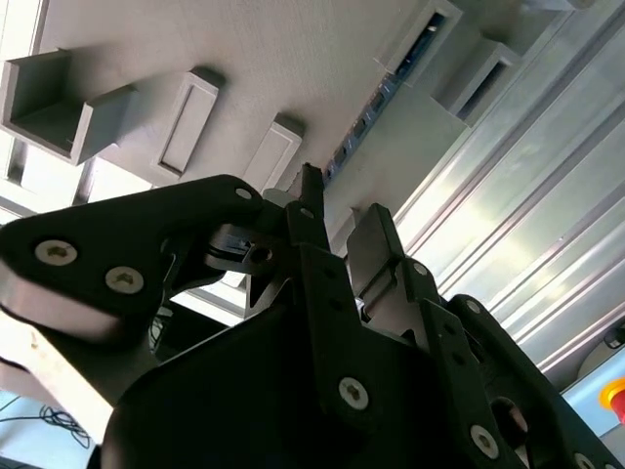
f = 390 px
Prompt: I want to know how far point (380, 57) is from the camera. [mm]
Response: 189 millimeters

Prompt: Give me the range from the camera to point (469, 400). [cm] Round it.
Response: 8 centimeters

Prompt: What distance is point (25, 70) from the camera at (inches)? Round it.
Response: 7 inches

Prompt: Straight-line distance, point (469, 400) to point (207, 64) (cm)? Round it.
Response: 19 centimeters

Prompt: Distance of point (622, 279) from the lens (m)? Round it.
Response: 0.26 meters

